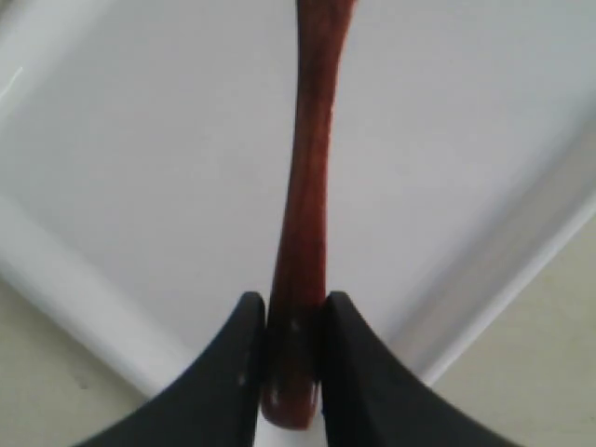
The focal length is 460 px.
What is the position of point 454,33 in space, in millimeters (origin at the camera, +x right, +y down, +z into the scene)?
(57, -61, 166)

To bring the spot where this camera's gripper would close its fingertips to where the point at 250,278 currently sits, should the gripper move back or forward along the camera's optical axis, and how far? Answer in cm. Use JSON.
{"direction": "forward", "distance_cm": 5.2}

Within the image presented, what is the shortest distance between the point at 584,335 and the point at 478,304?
50 millimetres

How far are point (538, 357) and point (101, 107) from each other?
190 millimetres

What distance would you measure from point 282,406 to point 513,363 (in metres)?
0.118

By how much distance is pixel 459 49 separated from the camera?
166 mm

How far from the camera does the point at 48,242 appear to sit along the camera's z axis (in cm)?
16.5

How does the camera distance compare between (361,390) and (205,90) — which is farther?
(205,90)

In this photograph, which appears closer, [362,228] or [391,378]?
[391,378]

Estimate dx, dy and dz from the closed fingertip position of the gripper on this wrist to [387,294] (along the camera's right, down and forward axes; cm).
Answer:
(3.6, 0.3, 5.6)

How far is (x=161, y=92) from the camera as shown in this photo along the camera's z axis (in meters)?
0.163

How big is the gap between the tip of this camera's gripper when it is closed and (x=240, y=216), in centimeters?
6.0

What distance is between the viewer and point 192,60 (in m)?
0.162

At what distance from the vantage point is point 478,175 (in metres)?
0.172

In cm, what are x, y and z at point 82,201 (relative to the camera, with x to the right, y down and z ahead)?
(-7.6, -0.1, 16.5)

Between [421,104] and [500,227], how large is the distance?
0.055 metres

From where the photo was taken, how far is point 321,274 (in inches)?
4.27

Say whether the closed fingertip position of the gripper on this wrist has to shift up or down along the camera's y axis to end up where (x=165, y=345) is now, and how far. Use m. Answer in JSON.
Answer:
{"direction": "down", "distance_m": 0.020}

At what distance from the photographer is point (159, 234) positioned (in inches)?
6.62

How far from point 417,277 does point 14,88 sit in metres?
0.159

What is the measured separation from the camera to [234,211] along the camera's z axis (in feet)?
0.554

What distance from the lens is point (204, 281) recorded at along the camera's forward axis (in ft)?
0.561

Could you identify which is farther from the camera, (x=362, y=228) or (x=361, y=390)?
(x=362, y=228)

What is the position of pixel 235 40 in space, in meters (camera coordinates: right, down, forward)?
(-0.022, -0.057, 0.162)

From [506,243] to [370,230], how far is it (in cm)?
5.1
